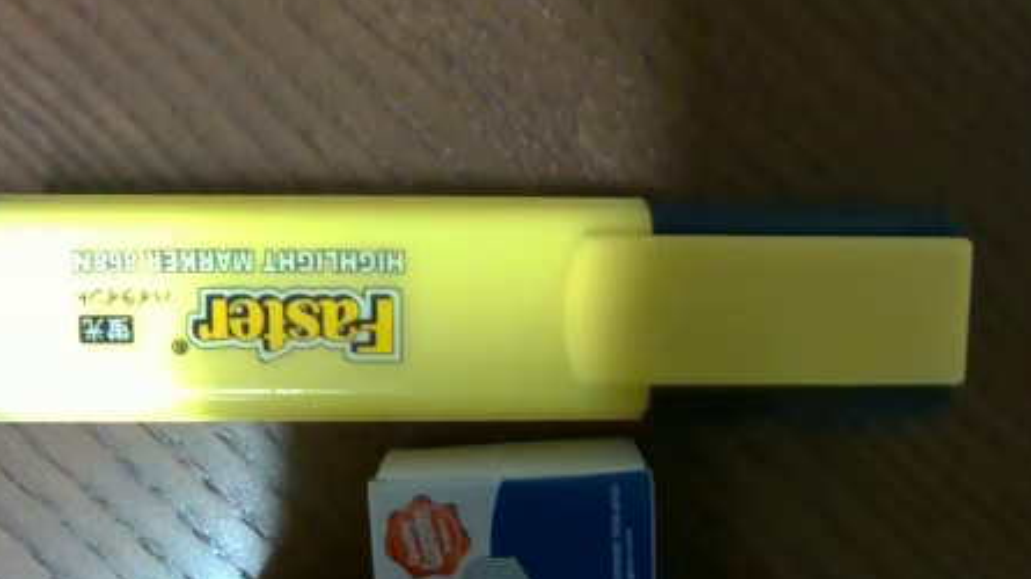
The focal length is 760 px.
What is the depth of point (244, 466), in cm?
9.4
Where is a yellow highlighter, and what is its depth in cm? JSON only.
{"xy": [96, 309], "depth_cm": 8.0}
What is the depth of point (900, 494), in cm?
9.5
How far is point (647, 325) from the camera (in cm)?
7.8
